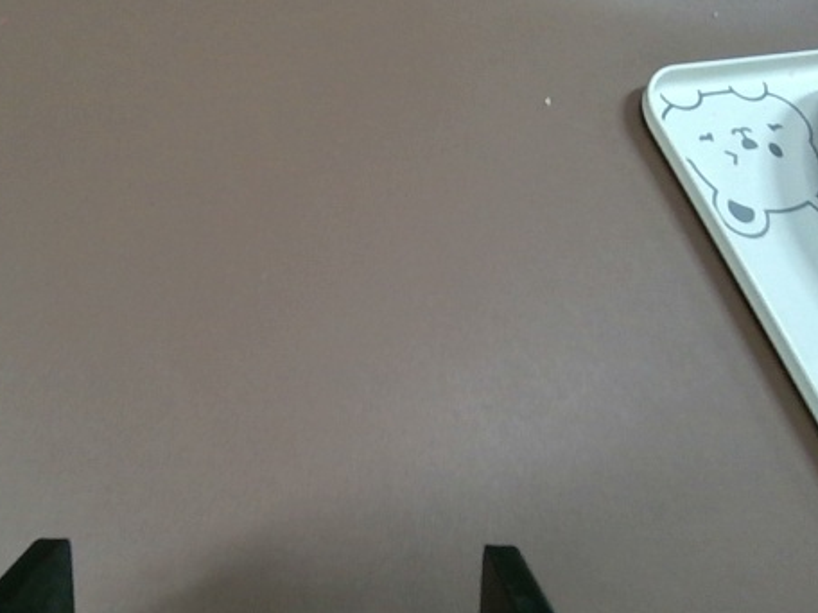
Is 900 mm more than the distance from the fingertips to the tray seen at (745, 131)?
yes

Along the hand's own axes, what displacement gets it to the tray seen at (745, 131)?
right 266 mm, up 153 mm, forward 269 mm

